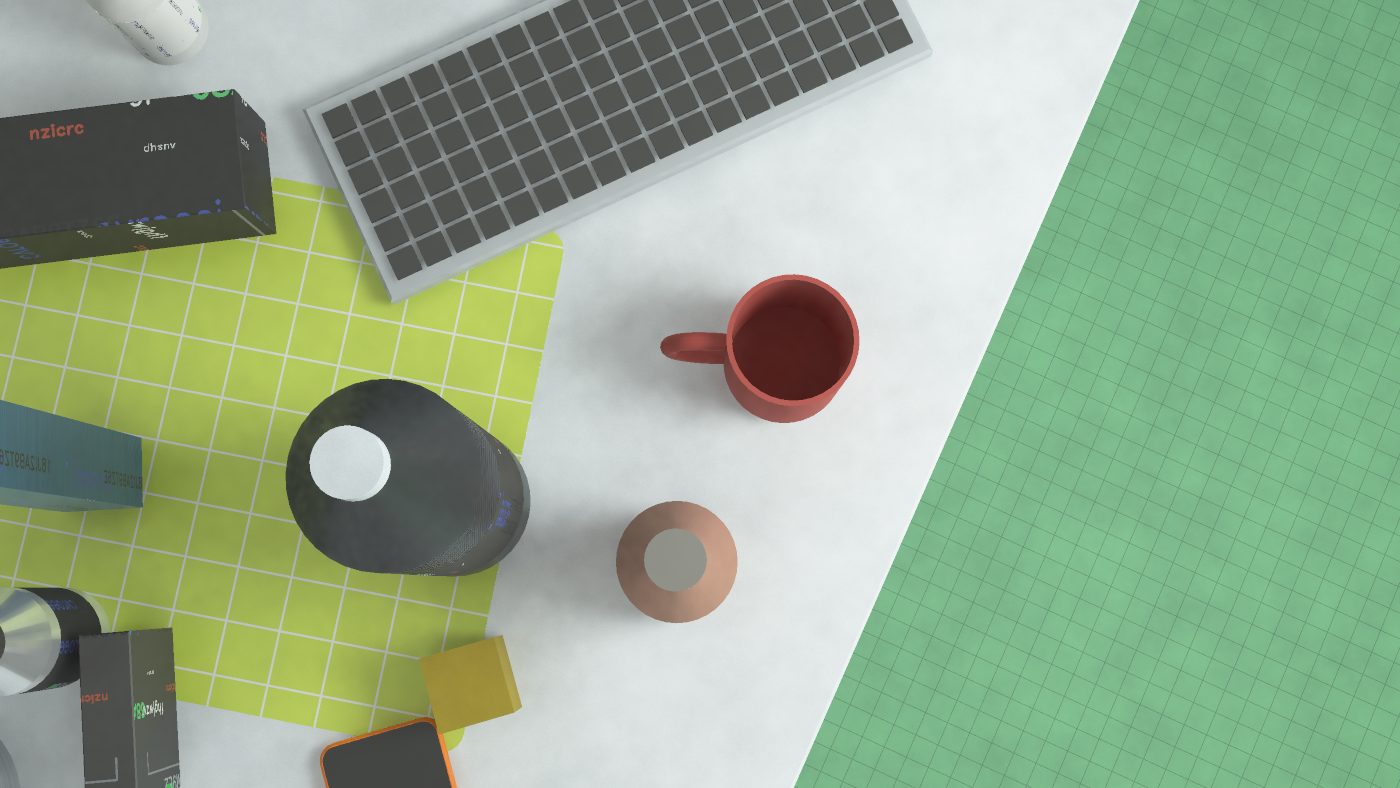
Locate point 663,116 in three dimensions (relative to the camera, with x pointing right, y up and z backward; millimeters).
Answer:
(-22, 166, -993)

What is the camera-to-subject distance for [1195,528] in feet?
5.472

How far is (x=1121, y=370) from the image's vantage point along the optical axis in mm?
1686

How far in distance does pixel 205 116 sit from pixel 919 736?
3.260 feet

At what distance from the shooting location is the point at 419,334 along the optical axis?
0.995m

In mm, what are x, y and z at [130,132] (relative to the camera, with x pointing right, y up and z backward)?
(-321, 147, -937)

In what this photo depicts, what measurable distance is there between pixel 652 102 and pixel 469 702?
366 mm

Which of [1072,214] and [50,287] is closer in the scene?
[50,287]

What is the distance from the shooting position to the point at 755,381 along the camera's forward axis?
988 mm

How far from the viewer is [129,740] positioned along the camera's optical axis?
893 millimetres

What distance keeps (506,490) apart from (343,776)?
224mm

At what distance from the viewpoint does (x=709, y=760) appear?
0.967 m

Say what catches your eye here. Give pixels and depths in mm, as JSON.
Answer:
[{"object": "bottle", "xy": [404, 483], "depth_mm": 705}, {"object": "mug", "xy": [780, 347], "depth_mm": 991}]

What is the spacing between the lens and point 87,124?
93.8 cm

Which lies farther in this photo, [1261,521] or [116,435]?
[1261,521]

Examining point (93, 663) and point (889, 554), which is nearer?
point (93, 663)

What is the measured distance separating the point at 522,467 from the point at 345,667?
15.5cm

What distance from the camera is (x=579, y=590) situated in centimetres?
97.8
